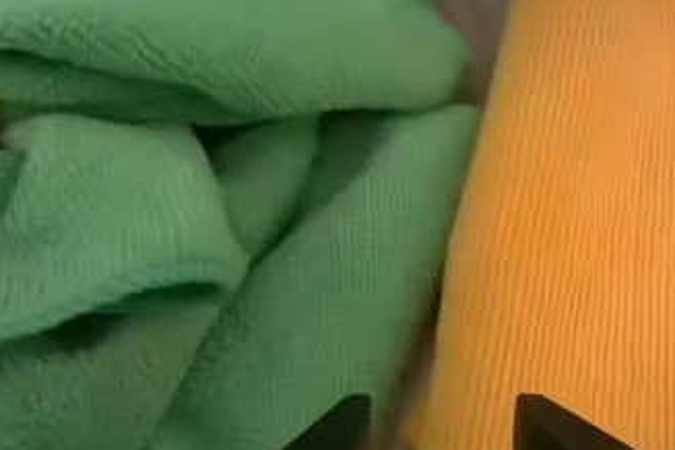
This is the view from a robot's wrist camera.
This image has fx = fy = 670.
direction to move the cloth seen at (671, 267) to reach the green towel seen at (56, 318), left or right: left
the green towel seen at (56, 318) is the destination; in depth from the camera, the cloth seen at (671, 267) goes closer
